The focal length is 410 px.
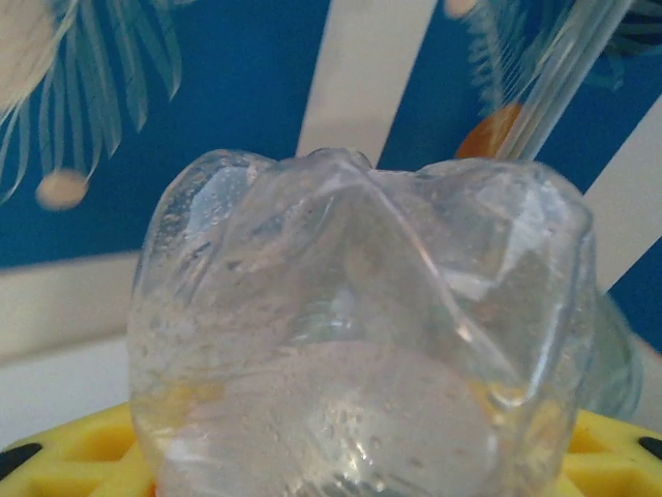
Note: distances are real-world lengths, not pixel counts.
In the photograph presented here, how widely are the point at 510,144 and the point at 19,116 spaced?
632 mm

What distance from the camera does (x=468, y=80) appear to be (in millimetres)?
517

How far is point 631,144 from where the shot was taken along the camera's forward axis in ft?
1.766

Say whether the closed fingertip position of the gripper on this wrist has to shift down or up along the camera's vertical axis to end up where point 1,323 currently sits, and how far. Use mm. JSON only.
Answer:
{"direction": "down", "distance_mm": 43}

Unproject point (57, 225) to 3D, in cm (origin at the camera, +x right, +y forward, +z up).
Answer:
(-25.5, 37.5, 2.1)

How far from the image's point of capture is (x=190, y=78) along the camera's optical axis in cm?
34.9

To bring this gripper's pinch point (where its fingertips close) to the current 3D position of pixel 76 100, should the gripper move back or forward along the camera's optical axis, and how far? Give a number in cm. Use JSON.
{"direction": "forward", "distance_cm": 22.3}

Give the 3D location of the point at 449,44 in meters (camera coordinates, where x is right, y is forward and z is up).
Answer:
(0.135, 0.463, 0.234)

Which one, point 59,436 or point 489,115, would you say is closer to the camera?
point 59,436

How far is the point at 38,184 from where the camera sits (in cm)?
34.4

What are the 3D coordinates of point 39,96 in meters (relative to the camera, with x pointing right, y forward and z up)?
(-0.220, 0.303, 0.114)

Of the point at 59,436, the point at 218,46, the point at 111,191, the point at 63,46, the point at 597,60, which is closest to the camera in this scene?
the point at 59,436

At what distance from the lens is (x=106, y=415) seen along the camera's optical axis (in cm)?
7.3

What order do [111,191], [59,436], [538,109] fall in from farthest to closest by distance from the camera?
[538,109] → [111,191] → [59,436]

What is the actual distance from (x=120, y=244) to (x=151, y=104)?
157 millimetres

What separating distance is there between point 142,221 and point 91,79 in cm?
14.7

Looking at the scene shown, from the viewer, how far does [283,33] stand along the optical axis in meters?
0.362

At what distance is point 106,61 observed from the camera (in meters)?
0.309

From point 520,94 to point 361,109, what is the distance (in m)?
0.283

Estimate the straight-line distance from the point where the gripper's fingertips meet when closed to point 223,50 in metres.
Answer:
0.339

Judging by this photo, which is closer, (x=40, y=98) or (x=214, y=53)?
(x=40, y=98)

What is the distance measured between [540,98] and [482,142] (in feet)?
0.336

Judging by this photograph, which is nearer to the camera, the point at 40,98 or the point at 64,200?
the point at 40,98

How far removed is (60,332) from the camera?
458 mm

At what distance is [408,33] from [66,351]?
1.711 feet

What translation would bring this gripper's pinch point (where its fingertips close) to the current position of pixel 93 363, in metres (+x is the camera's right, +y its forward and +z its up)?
(-0.276, 0.371, -0.099)

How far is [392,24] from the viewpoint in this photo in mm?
410
